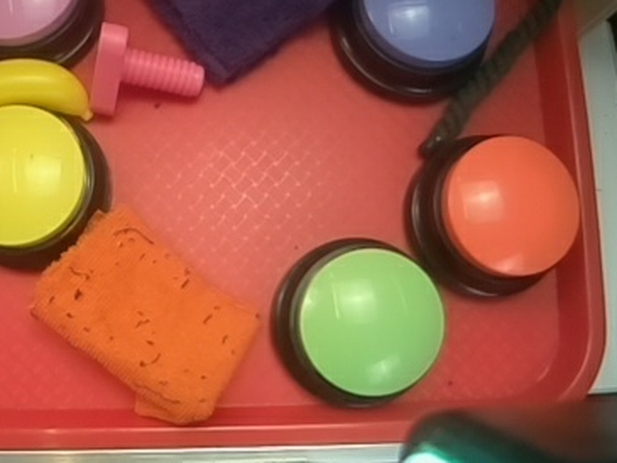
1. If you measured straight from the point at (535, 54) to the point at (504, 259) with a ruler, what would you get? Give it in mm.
136
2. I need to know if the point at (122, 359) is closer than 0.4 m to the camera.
Yes
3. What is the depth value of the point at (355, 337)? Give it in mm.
274
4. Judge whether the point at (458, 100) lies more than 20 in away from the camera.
No
